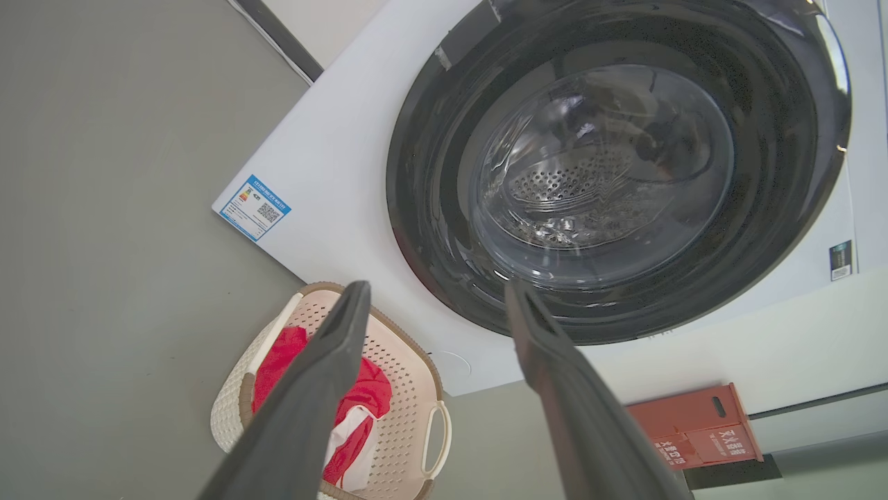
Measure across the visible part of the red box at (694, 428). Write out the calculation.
Physical size: about 28.4 cm
Edge pixels: (686, 392), (703, 466)
Size in the image = sqrt((703 - 686)^2 + (466 - 392)^2) = 76 px
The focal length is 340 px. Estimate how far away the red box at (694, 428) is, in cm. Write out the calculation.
Depth = focal length * physical size / size in the image = 340 * 28.4 / 76 = 127.1 cm
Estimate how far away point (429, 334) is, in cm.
63.4
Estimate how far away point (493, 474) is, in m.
0.790
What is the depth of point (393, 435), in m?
0.546
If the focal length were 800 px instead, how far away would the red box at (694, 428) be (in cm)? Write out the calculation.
Depth = focal length * physical size / size in the image = 800 * 28.4 / 76 = 298.9 cm
